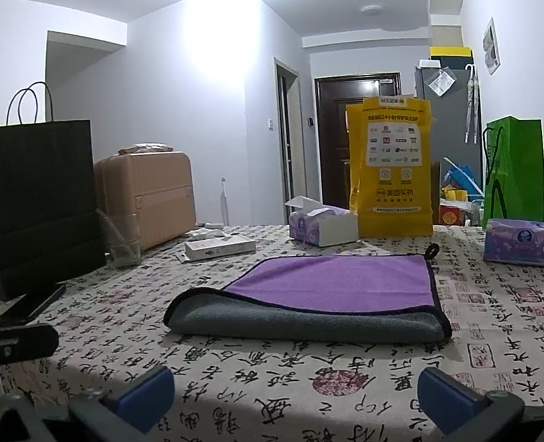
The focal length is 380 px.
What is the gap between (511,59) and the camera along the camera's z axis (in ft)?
5.43

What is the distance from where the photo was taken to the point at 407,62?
449.7cm

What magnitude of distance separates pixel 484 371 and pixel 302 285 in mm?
290

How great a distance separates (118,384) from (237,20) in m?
3.45

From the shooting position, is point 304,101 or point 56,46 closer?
point 56,46

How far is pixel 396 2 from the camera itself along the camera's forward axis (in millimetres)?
3458

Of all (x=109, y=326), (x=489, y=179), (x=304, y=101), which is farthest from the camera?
(x=304, y=101)

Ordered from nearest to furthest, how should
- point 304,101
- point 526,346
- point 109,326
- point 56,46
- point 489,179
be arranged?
point 526,346, point 109,326, point 489,179, point 56,46, point 304,101

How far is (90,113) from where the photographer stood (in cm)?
374.7

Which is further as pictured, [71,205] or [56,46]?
[56,46]

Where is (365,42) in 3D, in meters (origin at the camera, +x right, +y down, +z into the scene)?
(1.193, -2.449, 4.540)

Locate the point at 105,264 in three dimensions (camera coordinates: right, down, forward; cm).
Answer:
(-36.2, 8.3, 75.2)

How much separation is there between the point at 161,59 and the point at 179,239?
119.37 inches

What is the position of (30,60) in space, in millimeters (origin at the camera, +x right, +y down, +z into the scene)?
(-1984, -1404, 2416)

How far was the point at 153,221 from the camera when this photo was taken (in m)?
0.87

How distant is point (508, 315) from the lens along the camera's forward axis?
0.35m

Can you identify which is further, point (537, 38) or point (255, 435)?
point (537, 38)

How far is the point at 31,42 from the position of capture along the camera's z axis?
237.9 cm

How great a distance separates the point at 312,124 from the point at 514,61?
11.533ft

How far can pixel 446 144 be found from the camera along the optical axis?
3.01 meters

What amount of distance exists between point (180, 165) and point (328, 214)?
462 mm

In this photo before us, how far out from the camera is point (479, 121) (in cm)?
285.5

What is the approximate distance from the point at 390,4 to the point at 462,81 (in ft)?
4.57
